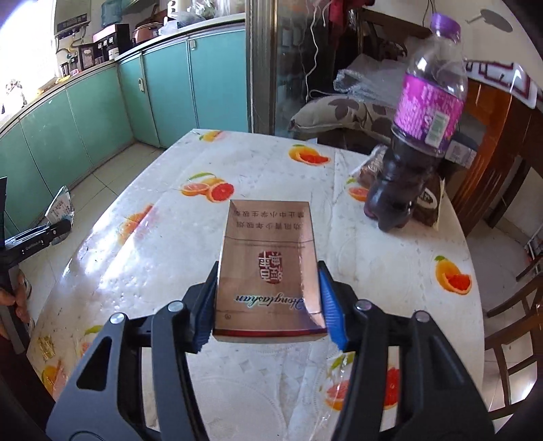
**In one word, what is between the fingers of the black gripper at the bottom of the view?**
Pack

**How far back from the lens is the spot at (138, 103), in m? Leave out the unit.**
1.045

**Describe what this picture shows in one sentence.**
A black gripper reaches over a table with a fruit-patterned cover, with a copper-coloured pack between its fingers, a purple-labelled bottle at the upper right and teal cupboards behind.

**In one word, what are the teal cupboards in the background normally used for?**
Storage

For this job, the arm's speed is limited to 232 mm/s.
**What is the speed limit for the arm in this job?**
The arm's speed limit is 232 mm/s.

